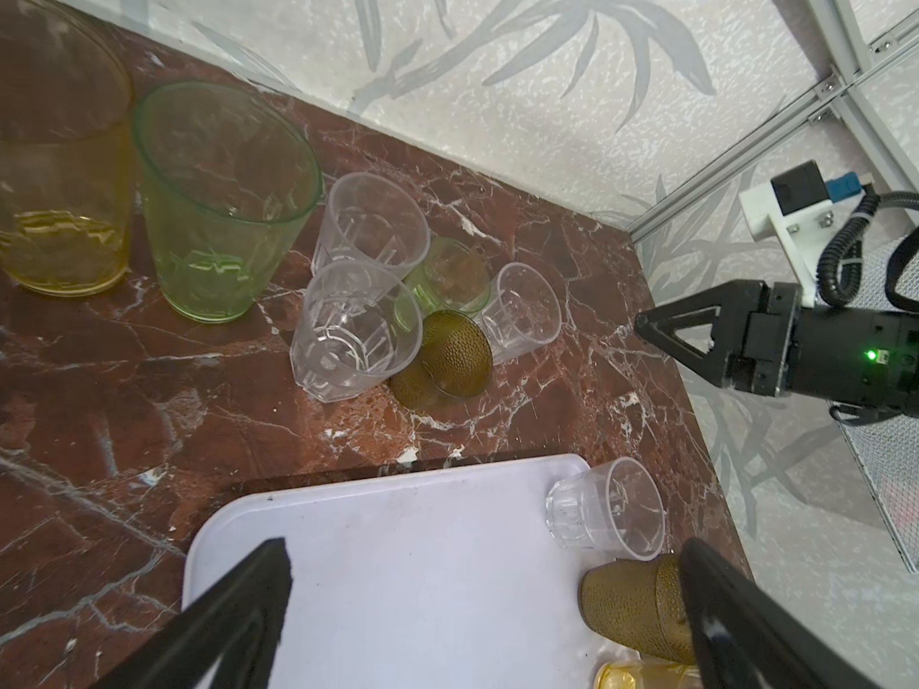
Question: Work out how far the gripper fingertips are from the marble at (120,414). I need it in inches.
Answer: 10.8 inches

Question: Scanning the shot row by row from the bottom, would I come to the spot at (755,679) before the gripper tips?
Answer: yes

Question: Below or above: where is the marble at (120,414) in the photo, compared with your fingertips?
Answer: above

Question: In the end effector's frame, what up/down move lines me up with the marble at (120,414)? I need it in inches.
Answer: 2.3 inches down

